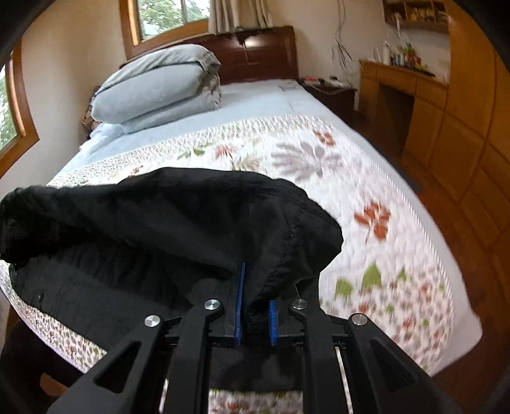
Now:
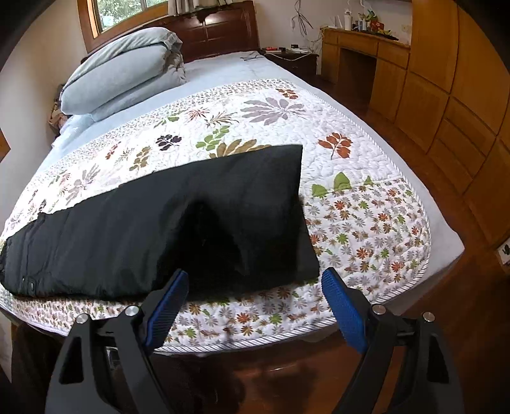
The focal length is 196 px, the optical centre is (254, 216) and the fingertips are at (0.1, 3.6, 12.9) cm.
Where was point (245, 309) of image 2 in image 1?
[236, 399]
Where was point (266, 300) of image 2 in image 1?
[259, 396]
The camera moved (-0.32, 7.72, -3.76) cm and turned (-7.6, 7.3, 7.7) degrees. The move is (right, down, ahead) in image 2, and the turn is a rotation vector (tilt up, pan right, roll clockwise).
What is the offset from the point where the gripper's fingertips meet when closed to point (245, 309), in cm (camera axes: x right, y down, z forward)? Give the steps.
Same point in image 1: (236, 399)
Lens distortion: too large to triangulate
Depth ≈ 20.1 cm
Right of the camera ≈ -1.1 cm
Down from the camera ≈ 10.3 cm
Offset = (right, down, depth) - fingertips = (-1.1, 10.3, 20.1) - (0.1, 3.6, 12.9) = (-1.2, 6.7, 7.2) cm
Would closing now pinch that exact spot? no
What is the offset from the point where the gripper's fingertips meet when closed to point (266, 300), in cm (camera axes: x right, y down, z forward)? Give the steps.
Same point in image 1: (259, 396)
Lens distortion: too large to triangulate
Depth ≈ 20.4 cm
Right of the camera ≈ 1.4 cm
Down from the camera ≈ 9.4 cm
Offset = (right, down, depth) - fingertips = (1.4, 9.4, 20.4) - (0.1, 3.6, 12.9) = (1.3, 5.8, 7.5) cm
Would closing now pinch that exact spot? no
